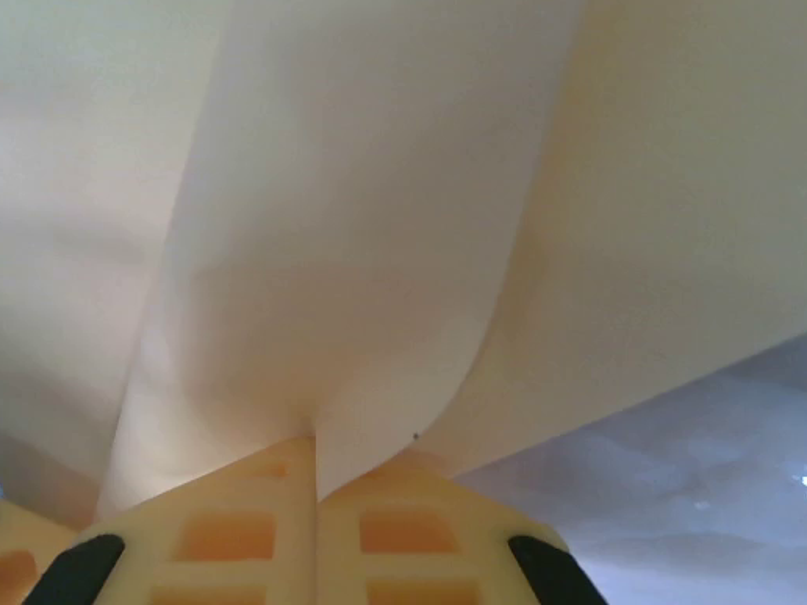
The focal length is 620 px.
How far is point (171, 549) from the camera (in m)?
0.06
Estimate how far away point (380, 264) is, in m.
0.07
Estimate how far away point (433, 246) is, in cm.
6.6
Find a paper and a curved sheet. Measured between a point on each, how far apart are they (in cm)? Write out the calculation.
Paper: at (390, 61), depth ≈ 5.9 cm
Curved sheet: at (665, 260), depth ≈ 5.8 cm
Difference across the image ≈ 3.2 cm
Depth difference = 5.9 − 5.8 = 0.1 cm
Straight-line distance = √(difference across the image² + depth difference²) = √(3.2² + 0.1²) = 3.2 cm
